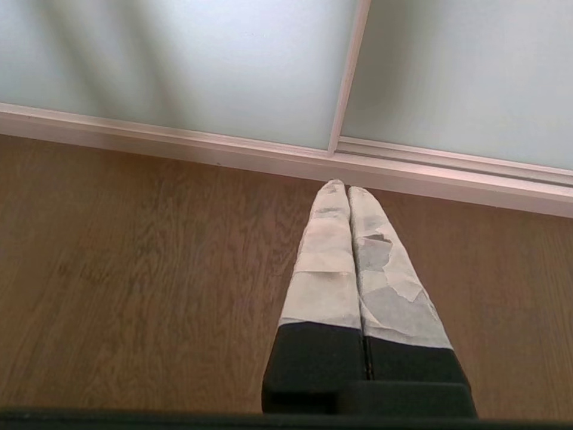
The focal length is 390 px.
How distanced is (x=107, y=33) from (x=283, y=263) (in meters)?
0.484

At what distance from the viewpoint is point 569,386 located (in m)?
0.697

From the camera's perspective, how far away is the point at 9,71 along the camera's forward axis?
2.359 feet

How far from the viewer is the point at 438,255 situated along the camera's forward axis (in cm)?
79.4

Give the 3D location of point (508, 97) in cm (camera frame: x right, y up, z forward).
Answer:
(34.2, 18.2, 57.3)

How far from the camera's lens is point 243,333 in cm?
70.7

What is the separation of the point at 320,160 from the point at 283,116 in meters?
0.137

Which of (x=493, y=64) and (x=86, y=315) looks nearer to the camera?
(x=493, y=64)

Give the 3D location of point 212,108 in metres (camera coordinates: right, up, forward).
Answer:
(-0.134, 0.195, 0.725)

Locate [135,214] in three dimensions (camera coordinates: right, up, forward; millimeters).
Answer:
(-304, 2, 805)

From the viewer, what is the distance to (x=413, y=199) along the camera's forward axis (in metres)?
0.847

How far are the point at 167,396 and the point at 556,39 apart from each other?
0.786 metres

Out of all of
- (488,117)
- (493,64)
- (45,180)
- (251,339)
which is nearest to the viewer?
(493,64)

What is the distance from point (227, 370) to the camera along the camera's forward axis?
679 millimetres

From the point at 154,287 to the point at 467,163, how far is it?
64.7cm

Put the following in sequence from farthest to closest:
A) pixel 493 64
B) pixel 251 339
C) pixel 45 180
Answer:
1. pixel 45 180
2. pixel 251 339
3. pixel 493 64

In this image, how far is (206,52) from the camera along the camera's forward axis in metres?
0.605

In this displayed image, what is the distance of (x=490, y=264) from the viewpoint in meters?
0.794

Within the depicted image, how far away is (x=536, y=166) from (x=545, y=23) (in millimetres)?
343

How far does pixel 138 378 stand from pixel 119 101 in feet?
1.646

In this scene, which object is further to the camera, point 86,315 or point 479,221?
point 479,221

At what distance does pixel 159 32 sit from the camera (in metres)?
0.584
